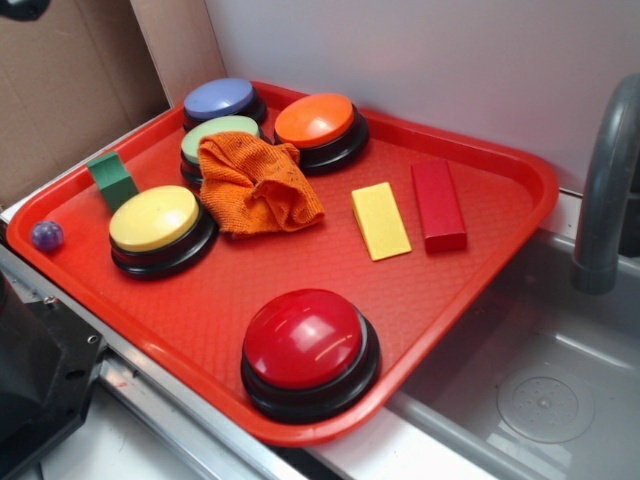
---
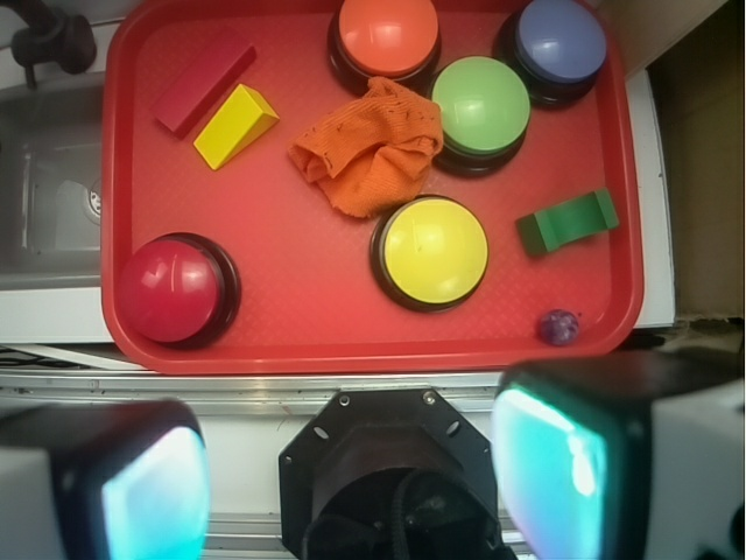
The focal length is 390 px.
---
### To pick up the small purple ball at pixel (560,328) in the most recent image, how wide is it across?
That'd be about 2.8 centimetres.

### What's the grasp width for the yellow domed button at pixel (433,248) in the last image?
Just about 8.1 centimetres.

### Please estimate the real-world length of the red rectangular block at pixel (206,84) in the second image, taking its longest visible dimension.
About 8.9 centimetres.

